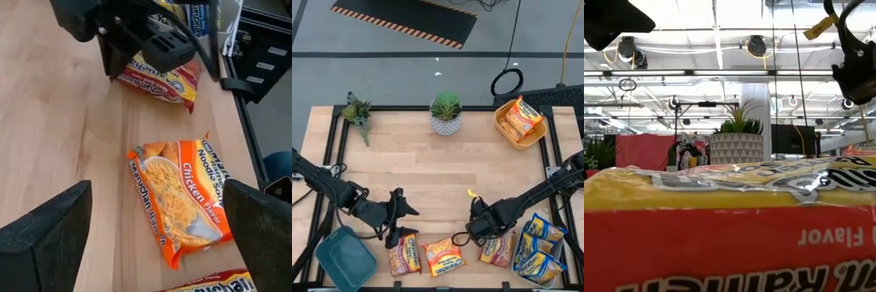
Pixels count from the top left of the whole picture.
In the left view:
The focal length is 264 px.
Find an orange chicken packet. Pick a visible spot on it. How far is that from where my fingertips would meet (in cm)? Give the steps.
Where the fingertips would meet: at (160, 194), depth ≈ 11.0 cm
Orange chicken packet: at (181, 199), depth ≈ 26.5 cm
Ahead = object depth − fingertip depth = 26.5 − 11.0 = 15.5 cm
Right of the fingertips ≈ 3.6 cm
Down from the fingertips ≈ 3.2 cm
Straight-line distance = √(ahead² + right² + down²) = √(15.5² + 3.6² + 3.2²) = 16.2 cm
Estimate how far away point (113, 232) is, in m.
0.26
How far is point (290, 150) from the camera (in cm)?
158.3
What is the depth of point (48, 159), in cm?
29.0
